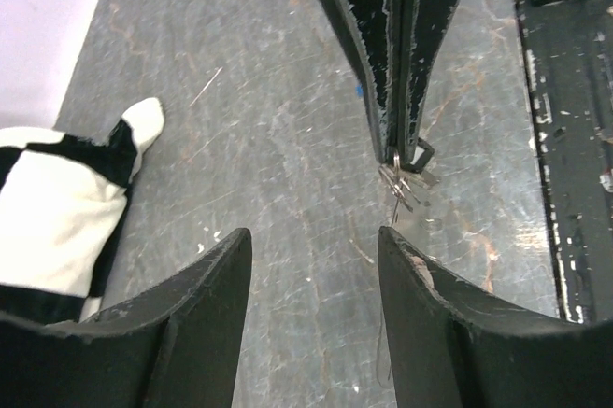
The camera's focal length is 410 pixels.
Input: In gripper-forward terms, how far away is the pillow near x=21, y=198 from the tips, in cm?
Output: 17.5cm.
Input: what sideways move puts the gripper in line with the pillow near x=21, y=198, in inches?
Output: 12.0in left.
